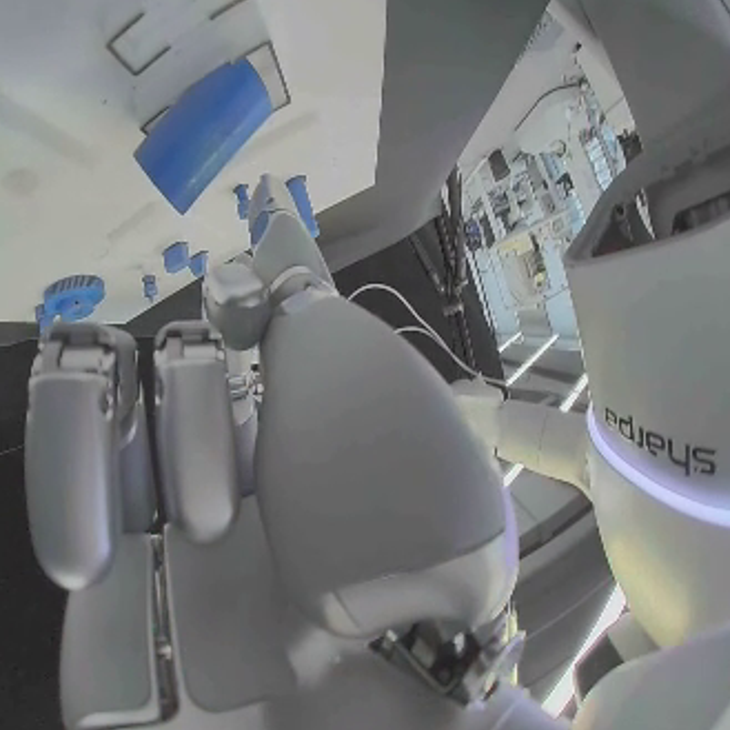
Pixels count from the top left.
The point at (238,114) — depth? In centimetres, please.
Around 9.6 cm
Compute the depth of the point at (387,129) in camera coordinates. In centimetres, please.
Around 23.0 cm
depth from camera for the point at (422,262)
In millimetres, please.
Around 774 mm
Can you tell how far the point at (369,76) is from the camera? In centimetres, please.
Around 15.9 cm
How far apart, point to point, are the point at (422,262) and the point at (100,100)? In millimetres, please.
Around 760 mm
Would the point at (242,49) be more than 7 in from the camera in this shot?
No
